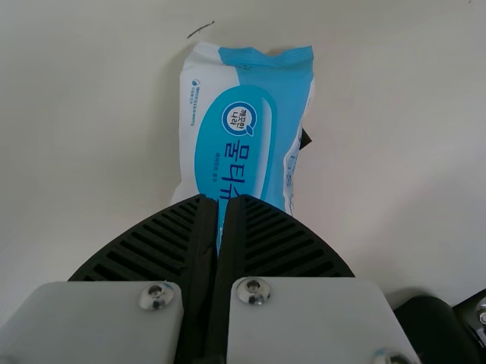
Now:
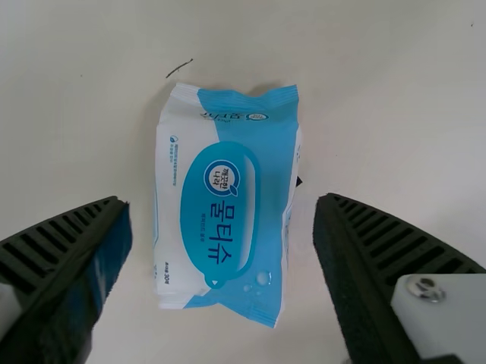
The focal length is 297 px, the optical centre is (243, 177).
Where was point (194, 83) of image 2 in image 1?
[215, 43]
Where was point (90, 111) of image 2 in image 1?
[112, 65]
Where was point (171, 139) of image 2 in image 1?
[194, 83]
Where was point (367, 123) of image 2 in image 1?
[372, 89]
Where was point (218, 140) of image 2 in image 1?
[238, 84]
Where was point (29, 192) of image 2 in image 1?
[42, 143]
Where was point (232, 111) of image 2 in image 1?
[251, 64]
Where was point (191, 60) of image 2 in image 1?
[213, 22]
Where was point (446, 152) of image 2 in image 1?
[444, 119]
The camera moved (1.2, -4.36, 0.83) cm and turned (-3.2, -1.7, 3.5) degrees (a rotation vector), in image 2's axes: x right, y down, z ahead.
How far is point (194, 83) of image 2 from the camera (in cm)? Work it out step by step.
Same point in image 1: (215, 43)
Lens distortion: small
With the camera's turn undone = (215, 43) rotated by (3.2, 1.7, -3.5) degrees = (214, 25)
Parallax in y = 25 - 83 = -58 px
Pixels from centre = 25 - 177 = -152 px
Depth = (focal length · move down - pixels from centre · move ahead) / parallax = (297 · (-4.36) - (-152) · 0.83) / (-58) = (-1294.92 - (-126.16)) / (-58) = -1168.76 / (-58) = 20.2 cm
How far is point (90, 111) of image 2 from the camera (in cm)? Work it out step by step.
Same point in image 1: (112, 65)
Lens distortion: small
With the camera's turn undone = (112, 65) rotated by (3.2, 1.7, -3.5) degrees = (113, 55)
Parallax in y = 55 - 111 = -56 px
Pixels from centre = 55 - 177 = -122 px
Depth = (focal length · move down - pixels from centre · move ahead) / parallax = (297 · (-4.36) - (-122) · 0.83) / (-56) = (-1294.92 - (-101.26)) / (-56) = -1193.66 / (-56) = 21.3 cm
